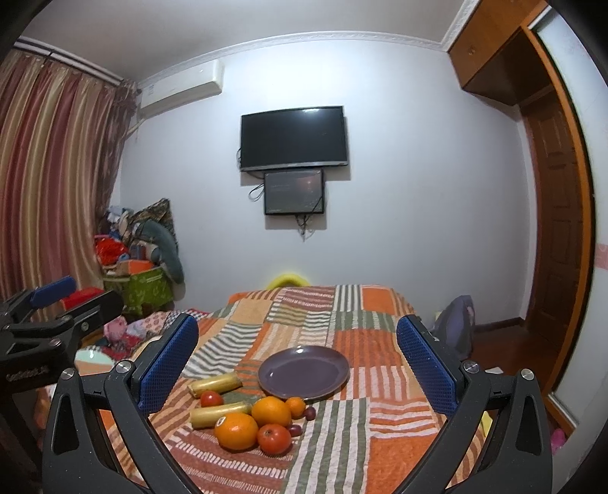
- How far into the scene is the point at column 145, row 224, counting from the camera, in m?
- Its depth is about 1.533 m.
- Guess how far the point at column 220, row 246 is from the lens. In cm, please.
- Maybe 165.6 cm.
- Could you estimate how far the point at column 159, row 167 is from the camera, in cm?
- The point at column 159, row 167 sits about 166.2 cm away.
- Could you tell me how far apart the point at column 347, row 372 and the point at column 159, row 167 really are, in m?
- The distance is about 2.031 m.
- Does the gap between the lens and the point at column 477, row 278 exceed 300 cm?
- no
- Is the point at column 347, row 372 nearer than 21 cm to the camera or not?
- no
